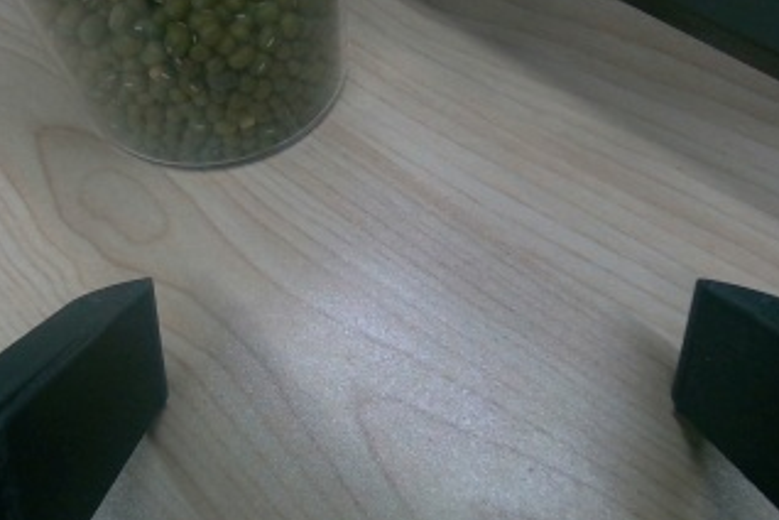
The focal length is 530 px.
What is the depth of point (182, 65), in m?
0.091
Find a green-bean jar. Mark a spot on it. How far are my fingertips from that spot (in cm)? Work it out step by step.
Where the fingertips would meet: at (414, 293), depth: about 11.2 cm
Green-bean jar: at (197, 47), depth: about 8.9 cm
Forward = object depth - fingertip depth = 8.9 - 11.2 = -2.3 cm
Right of the fingertips: about -3.8 cm
Down from the fingertips: about -4.2 cm
Total distance = sqrt(forward^2 + right^2 + down^2) = sqrt((-2.3)^2 + (-3.8)^2 + (-4.2)^2) = 6.1 cm
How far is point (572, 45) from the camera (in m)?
0.128
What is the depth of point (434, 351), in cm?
9.4
